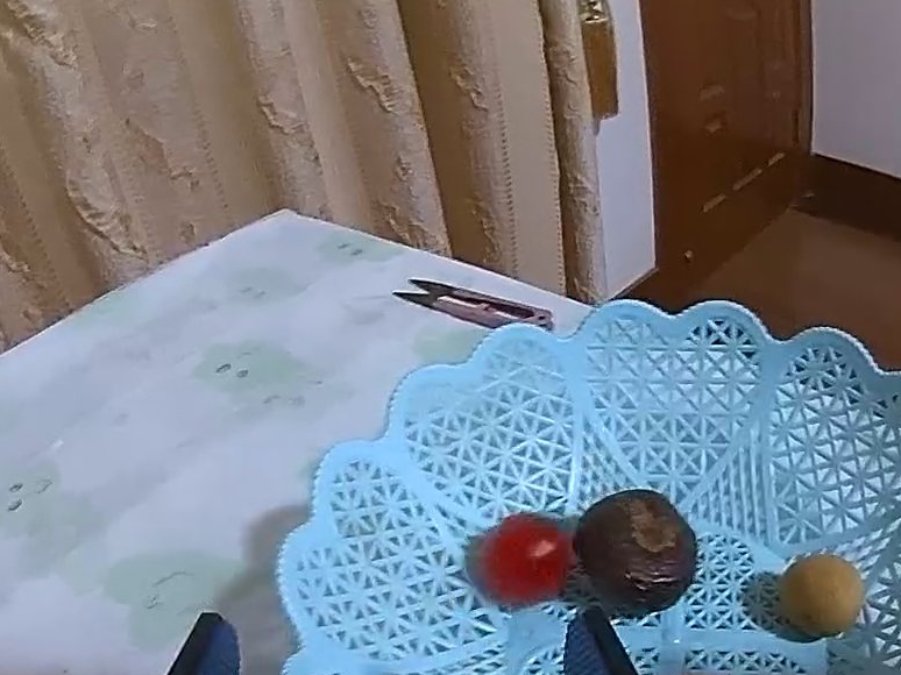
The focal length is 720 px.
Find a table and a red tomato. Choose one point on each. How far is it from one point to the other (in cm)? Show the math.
Table: at (37, 490), depth: about 32.8 cm
Red tomato: at (524, 559), depth: about 21.2 cm
Gap across the image: about 22.1 cm
Depth gap = 32.8 - 21.2 = 11.6 cm
Total distance = sqrt(gap across the image^2 + depth gap^2) = sqrt(22.1^2 + 11.6^2) = 25.0 cm
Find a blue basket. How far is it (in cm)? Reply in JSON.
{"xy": [851, 395], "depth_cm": 20.9}
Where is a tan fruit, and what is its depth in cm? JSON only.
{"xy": [821, 594], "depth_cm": 18.0}
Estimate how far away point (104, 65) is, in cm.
60.7
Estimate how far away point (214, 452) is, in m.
0.32
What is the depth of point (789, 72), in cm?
167.7
